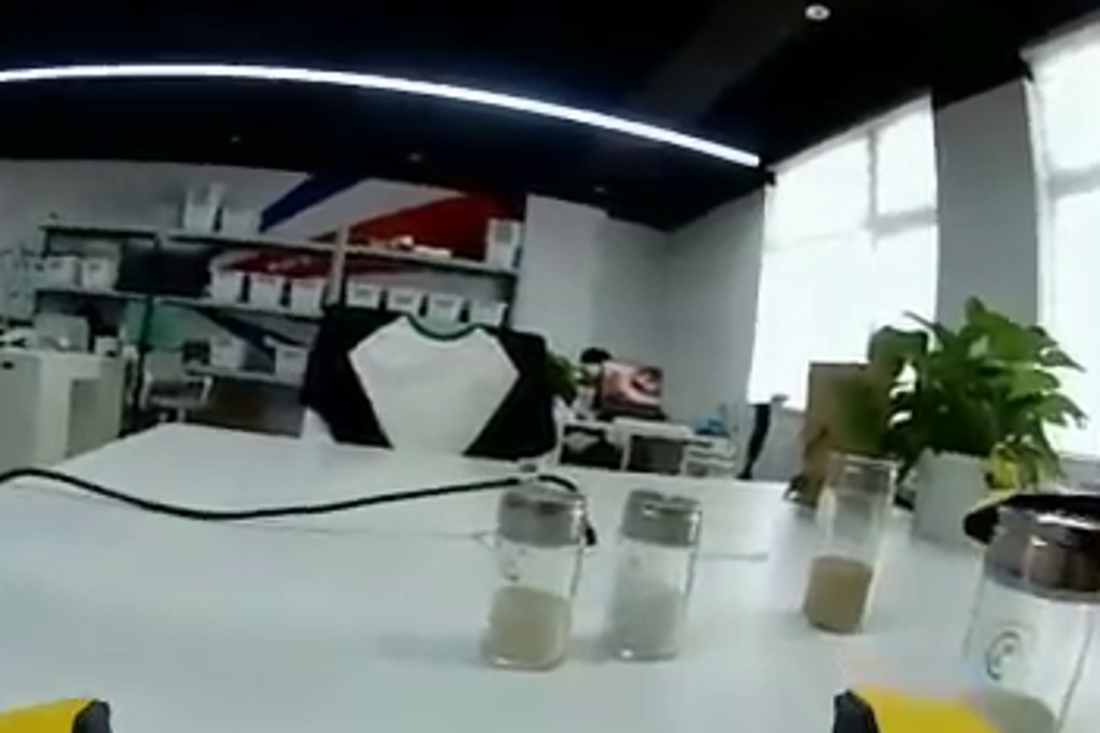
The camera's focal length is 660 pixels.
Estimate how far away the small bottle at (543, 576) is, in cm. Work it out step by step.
Real span ~ 4.0 cm
Edge pixels: (501, 572), (579, 581)
Apparent span = sqrt((579 - 501)**2 + (581 - 572)**2) = 79 px
Depth = focal length * real span / apparent span = 660 * 4.0 / 79 = 33.4 cm
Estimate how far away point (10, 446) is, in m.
2.597
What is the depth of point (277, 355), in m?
4.844
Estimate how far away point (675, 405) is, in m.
4.912
